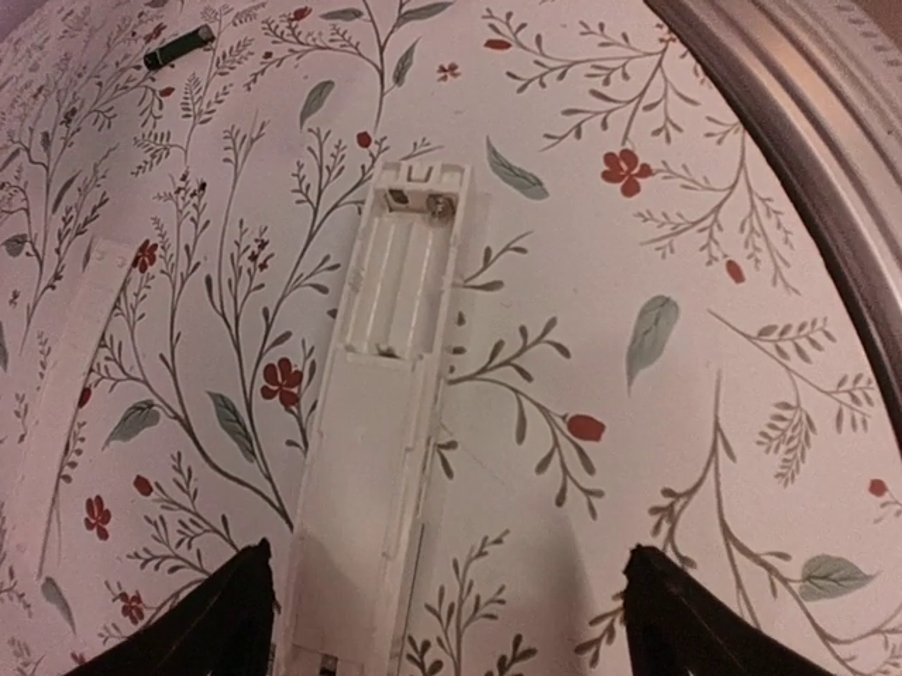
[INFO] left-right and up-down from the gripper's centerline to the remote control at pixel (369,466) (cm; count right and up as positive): (-1.9, 1.2)
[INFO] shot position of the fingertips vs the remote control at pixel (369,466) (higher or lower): lower
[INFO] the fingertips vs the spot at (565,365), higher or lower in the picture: lower
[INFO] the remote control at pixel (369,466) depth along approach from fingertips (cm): 2.2
